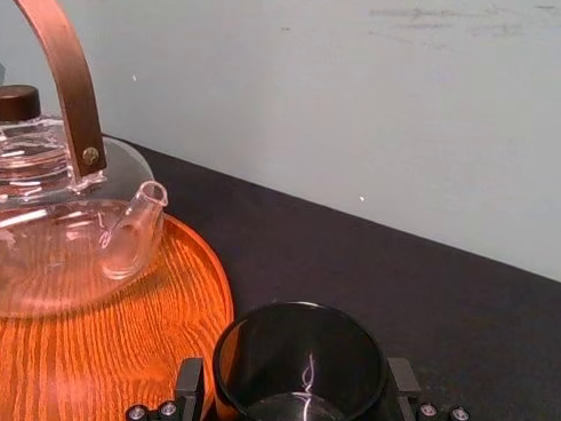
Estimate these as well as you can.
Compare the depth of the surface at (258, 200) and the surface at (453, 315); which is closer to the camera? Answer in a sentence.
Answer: I'd say the surface at (453, 315).
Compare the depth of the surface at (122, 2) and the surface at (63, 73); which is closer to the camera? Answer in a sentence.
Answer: I'd say the surface at (63, 73).
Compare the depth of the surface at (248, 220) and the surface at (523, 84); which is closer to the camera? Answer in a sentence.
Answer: I'd say the surface at (523, 84).
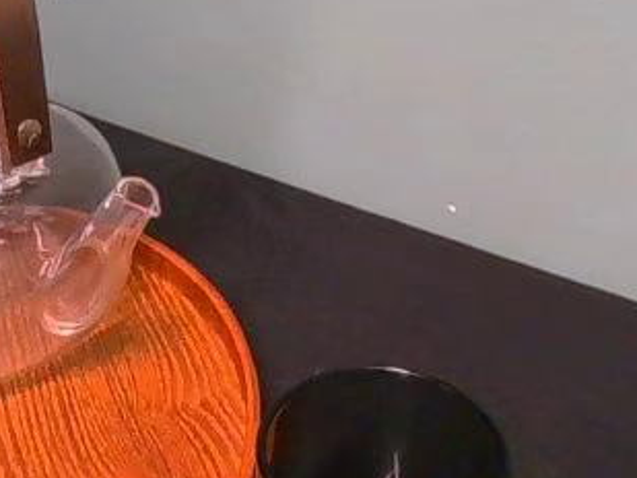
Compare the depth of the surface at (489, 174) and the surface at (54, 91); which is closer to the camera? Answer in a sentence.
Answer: I'd say the surface at (489, 174).
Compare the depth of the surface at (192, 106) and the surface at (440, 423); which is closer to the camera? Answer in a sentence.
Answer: I'd say the surface at (440, 423).
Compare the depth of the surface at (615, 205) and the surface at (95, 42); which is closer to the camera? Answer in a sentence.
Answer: I'd say the surface at (615, 205).
